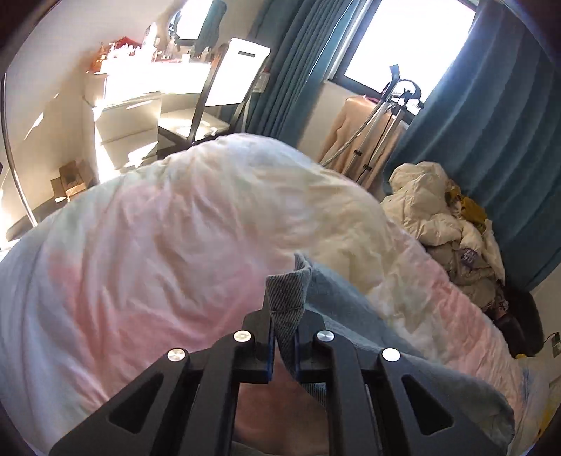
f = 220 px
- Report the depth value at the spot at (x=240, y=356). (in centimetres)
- 6.8 centimeters.
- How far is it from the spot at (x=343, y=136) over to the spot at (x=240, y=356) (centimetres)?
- 136.3 centimeters.
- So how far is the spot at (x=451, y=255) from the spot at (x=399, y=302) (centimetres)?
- 71.9 centimeters.
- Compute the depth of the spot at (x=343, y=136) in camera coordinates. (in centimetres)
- 117.7 centimeters.
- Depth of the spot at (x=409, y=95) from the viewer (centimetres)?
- 71.4 centimeters.
